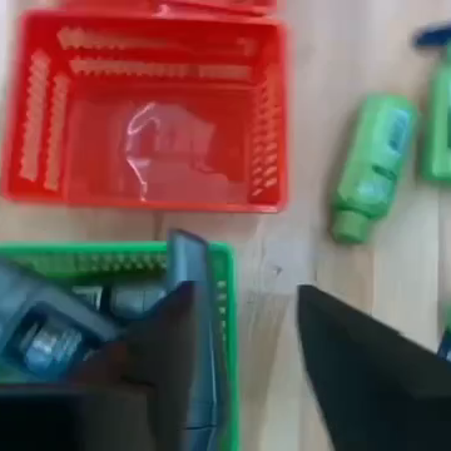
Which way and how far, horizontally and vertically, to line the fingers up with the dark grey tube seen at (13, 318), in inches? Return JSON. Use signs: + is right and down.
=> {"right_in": -4.0, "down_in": 1.9}
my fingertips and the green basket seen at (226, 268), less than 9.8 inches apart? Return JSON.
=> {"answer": true}
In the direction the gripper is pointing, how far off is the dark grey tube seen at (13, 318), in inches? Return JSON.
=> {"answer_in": 2.6}
